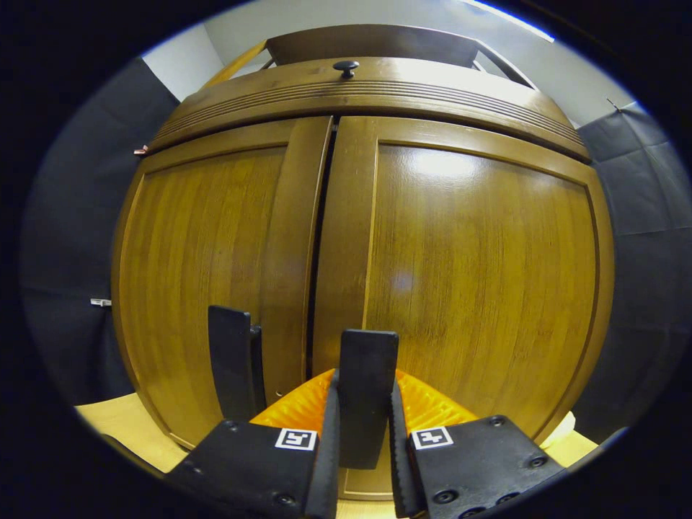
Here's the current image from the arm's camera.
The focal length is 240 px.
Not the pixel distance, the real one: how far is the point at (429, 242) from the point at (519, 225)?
73 mm

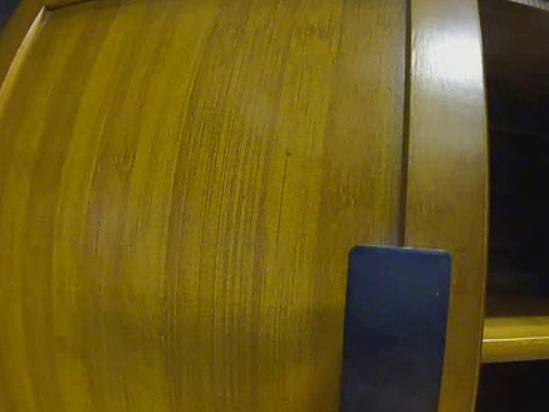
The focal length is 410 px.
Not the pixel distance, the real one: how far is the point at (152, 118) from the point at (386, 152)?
102 mm

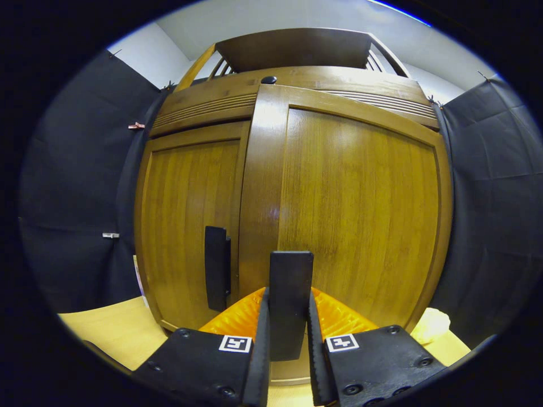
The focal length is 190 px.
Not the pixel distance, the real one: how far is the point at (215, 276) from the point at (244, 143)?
216 mm

